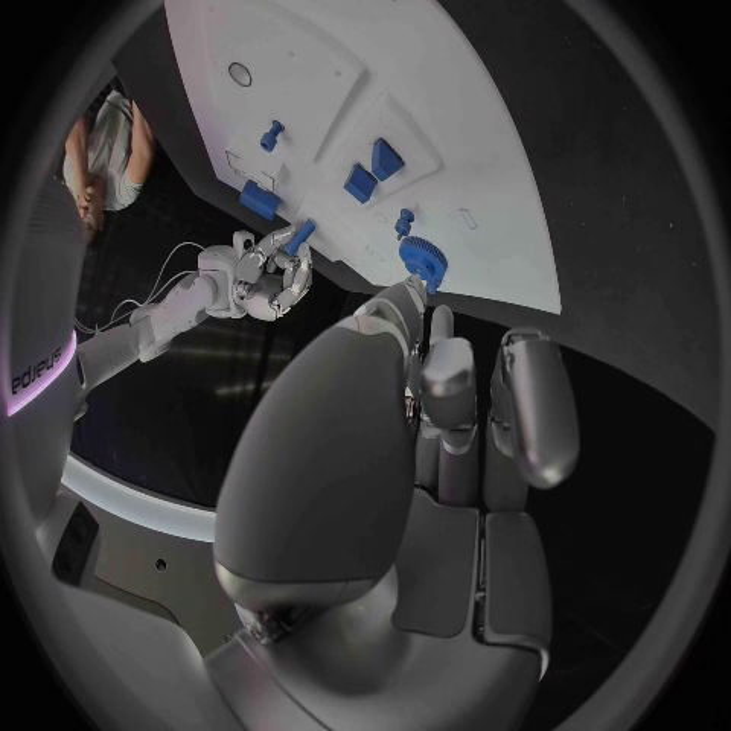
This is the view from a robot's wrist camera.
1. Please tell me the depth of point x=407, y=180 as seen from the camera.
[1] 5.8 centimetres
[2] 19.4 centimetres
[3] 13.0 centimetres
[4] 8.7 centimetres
[3] 13.0 centimetres
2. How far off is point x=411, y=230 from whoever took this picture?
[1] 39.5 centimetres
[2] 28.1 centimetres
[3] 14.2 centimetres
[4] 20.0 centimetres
[4] 20.0 centimetres
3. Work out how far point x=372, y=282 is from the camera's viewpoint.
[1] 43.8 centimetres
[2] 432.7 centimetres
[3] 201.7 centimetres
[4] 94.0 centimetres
[1] 43.8 centimetres
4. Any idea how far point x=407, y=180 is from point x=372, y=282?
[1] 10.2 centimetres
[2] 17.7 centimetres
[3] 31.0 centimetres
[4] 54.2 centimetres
[3] 31.0 centimetres
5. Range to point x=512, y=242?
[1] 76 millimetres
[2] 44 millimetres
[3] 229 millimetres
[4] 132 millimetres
[4] 132 millimetres
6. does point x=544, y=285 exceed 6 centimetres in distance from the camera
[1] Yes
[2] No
[1] Yes
